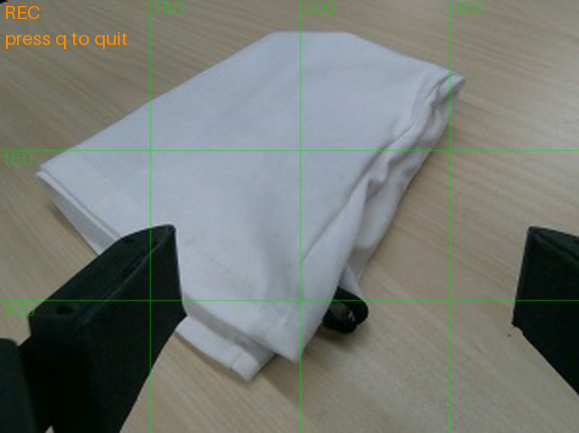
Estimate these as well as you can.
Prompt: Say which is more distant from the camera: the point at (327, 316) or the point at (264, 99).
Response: the point at (264, 99)

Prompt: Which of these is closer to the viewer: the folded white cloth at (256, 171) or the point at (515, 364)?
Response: the point at (515, 364)

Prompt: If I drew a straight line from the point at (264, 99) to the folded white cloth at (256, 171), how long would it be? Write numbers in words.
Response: five centimetres

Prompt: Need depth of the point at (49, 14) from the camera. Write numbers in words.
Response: forty-one centimetres

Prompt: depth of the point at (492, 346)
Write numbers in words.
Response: seventeen centimetres

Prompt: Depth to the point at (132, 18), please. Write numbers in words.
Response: thirty-eight centimetres

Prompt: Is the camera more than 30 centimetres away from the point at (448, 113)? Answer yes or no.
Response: no

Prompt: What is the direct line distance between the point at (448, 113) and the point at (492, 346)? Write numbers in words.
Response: thirteen centimetres

